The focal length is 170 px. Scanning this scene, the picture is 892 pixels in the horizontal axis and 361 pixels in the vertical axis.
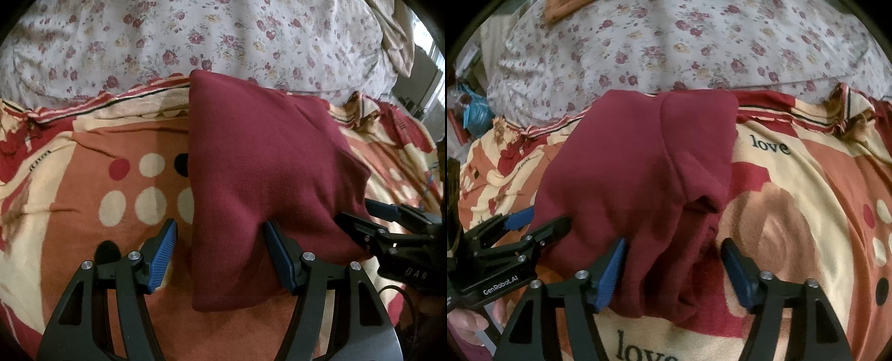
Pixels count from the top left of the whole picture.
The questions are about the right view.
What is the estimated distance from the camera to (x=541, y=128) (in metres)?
0.353

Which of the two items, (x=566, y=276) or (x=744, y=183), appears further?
(x=744, y=183)

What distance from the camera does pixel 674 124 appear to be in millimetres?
144

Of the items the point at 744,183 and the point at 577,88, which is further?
the point at 577,88

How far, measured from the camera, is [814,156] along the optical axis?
0.543 ft

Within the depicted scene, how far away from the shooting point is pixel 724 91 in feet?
0.559

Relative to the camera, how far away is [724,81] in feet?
0.782

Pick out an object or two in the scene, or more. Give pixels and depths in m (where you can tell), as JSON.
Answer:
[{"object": "blue bag", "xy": [474, 117]}, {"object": "bunched ridges", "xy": [670, 264], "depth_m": 0.100}]

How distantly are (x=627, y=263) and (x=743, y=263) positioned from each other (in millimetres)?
70

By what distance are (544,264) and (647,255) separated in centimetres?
11.9

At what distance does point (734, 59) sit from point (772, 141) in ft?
0.551

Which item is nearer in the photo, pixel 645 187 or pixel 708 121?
pixel 645 187

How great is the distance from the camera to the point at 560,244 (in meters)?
0.128

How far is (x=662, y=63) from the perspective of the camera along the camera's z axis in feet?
0.792

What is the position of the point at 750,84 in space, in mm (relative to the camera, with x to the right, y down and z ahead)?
(138, -195, 229)

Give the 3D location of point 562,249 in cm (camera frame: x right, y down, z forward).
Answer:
(-9.6, 4.8, 12.5)

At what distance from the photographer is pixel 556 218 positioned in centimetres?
13.2

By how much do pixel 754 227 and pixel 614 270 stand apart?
11.0cm
